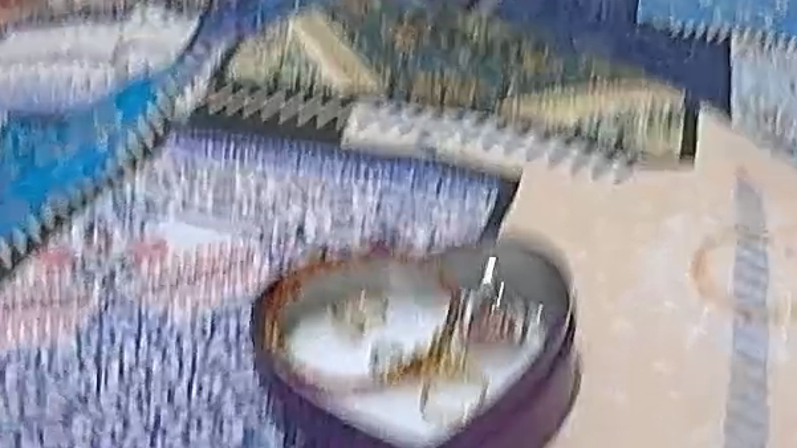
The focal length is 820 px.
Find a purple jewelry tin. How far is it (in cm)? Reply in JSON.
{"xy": [500, 286], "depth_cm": 25.6}
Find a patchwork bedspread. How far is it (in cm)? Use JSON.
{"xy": [293, 41], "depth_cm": 41.2}
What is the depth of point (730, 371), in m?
0.252
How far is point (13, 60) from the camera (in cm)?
60.8
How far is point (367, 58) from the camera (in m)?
0.402
